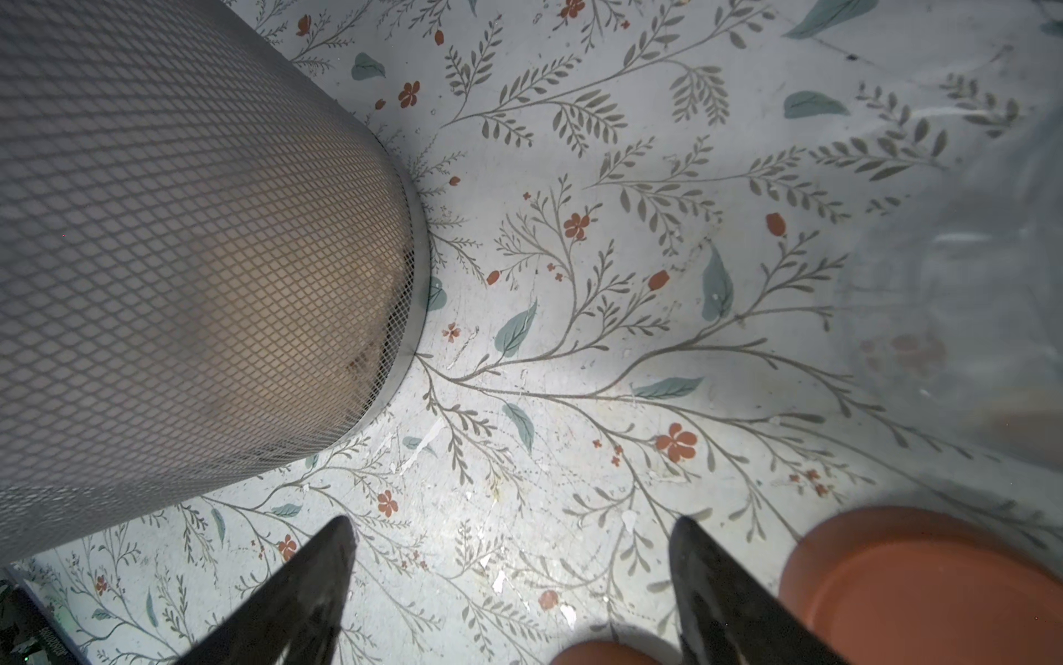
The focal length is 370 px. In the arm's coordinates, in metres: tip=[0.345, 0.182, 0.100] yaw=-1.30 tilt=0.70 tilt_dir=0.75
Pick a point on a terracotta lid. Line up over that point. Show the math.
Terracotta lid: at (906, 587)
Where the gripper would land: (586, 468)
Offset right in the picture ≈ 0.106 m
Offset up in the picture ≈ -0.022 m
Picture right, in the arm's axes = (cos(yaw), sin(yaw)) = (cos(-1.30), sin(-1.30)) = (0.267, -0.964)
Picture up, in the arm's axes = (-sin(yaw), cos(yaw)) = (0.964, 0.267)
Move = offset right × picture right + offset up × picture up = 0.106 × (0.267, -0.964) + (-0.022) × (0.964, 0.267) = (0.007, -0.108) m
Target = tip + move = (0.345, 0.182) + (0.007, -0.108) = (0.352, 0.074) m
Length of the move = √(0.007² + (-0.108)²) = 0.108 m
Already lined up (within 0.02 m)? 0.108 ≥ 0.02, so no
